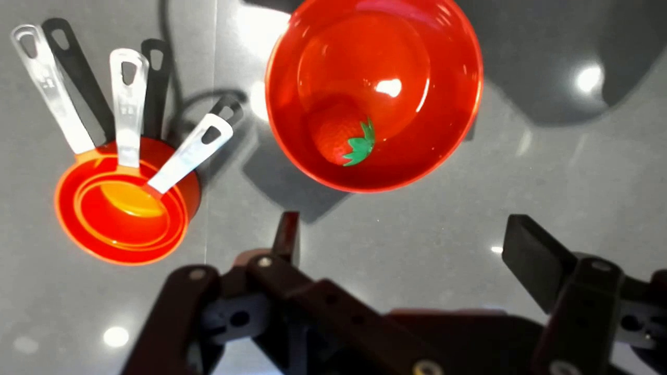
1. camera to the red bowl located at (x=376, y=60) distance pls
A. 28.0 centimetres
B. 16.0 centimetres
A. 28.0 centimetres
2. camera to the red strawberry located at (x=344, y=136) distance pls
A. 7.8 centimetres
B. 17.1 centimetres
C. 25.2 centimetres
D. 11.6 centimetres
C. 25.2 centimetres
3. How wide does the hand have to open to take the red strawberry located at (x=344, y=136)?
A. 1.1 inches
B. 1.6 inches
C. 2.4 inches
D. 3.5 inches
B. 1.6 inches
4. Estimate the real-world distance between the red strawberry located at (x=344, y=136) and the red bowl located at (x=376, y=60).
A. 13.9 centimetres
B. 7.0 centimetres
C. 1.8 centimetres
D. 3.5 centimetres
B. 7.0 centimetres
